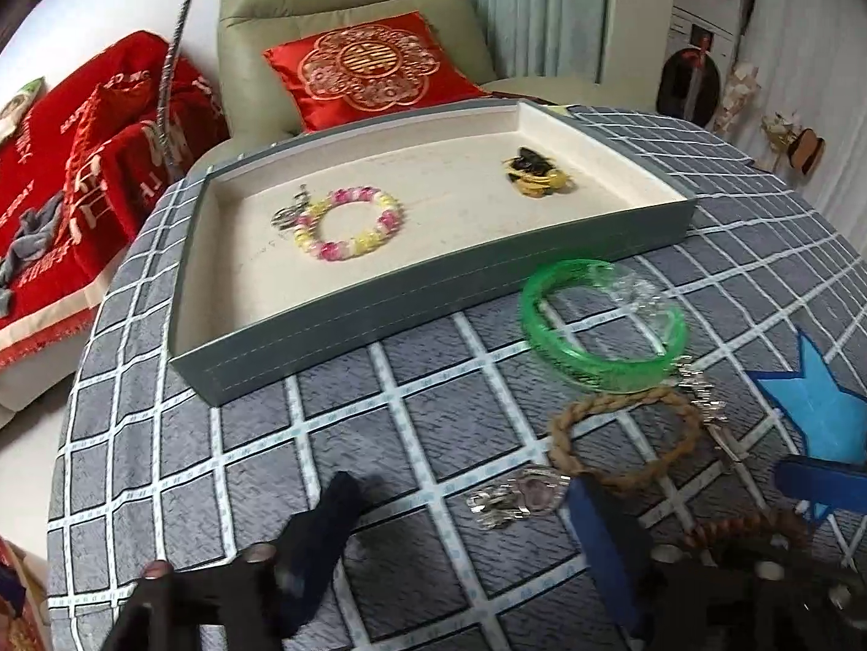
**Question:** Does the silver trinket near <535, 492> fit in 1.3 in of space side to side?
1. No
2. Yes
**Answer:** 2.

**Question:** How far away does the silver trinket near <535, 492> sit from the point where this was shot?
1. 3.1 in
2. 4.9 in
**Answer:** 2.

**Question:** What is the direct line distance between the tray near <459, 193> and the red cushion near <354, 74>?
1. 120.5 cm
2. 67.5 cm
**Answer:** 2.

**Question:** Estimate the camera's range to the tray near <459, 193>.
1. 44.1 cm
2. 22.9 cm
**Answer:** 2.

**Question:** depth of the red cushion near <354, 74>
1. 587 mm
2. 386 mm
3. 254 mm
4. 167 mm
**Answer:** 1.

